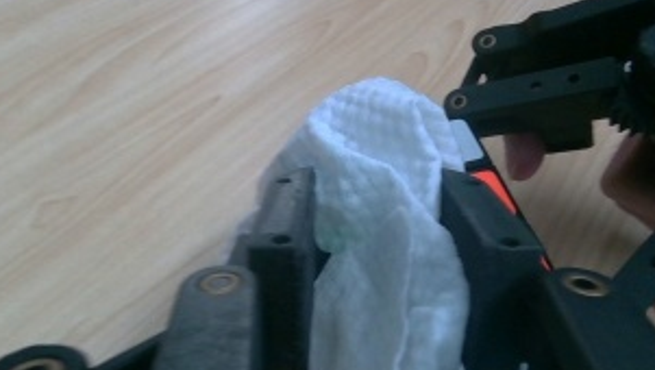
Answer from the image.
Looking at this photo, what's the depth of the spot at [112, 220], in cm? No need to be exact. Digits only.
21
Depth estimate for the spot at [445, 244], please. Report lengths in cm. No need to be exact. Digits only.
8
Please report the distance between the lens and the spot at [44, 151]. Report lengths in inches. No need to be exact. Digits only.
9
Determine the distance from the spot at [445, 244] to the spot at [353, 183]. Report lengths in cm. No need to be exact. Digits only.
2
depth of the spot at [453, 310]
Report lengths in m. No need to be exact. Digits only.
0.08
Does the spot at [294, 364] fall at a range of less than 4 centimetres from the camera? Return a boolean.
False
